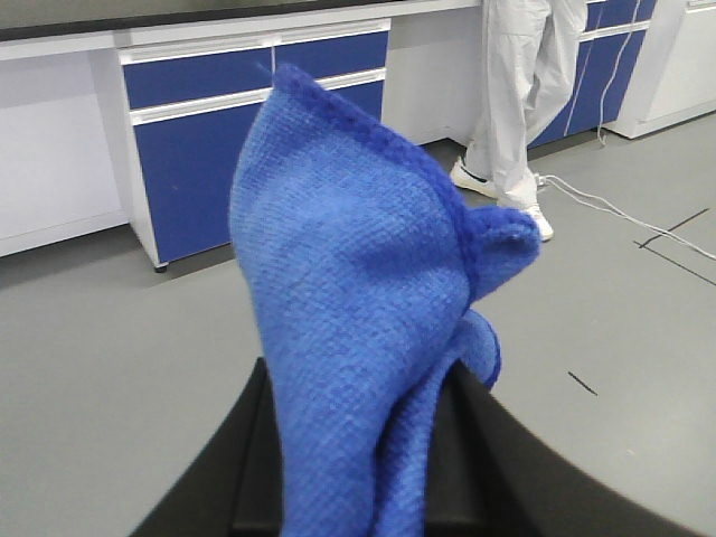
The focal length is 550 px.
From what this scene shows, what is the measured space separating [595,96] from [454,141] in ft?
2.14

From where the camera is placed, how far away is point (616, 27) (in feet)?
7.67

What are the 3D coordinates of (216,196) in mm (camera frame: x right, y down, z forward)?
(-408, -153, 1611)

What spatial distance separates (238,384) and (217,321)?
0.797 ft

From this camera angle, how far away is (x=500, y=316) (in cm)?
164.2

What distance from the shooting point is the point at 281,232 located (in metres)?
0.10

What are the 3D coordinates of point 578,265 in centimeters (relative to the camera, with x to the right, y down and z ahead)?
(74.7, 5.7, 187.1)

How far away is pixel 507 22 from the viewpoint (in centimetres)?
173.3

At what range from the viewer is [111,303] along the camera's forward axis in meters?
1.60

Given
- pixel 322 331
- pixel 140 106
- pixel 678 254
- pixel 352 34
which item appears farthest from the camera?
pixel 678 254

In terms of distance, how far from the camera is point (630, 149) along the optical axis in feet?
8.81

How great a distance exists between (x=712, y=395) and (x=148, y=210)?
5.113 ft

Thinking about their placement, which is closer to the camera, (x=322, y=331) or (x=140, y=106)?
(x=322, y=331)

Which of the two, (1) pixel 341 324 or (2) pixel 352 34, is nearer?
(1) pixel 341 324

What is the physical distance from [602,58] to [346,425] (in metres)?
2.69

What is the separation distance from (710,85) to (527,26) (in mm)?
1700

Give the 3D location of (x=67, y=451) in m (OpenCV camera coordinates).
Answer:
(-0.623, 0.437, 1.203)

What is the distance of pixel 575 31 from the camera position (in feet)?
5.97

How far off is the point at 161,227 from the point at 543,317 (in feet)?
3.72

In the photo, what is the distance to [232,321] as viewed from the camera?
5.124 feet

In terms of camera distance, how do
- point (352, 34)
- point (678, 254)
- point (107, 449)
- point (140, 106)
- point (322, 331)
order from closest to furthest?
1. point (322, 331)
2. point (107, 449)
3. point (140, 106)
4. point (352, 34)
5. point (678, 254)

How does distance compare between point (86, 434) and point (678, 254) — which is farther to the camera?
point (678, 254)

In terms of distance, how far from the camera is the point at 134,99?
133.9 centimetres
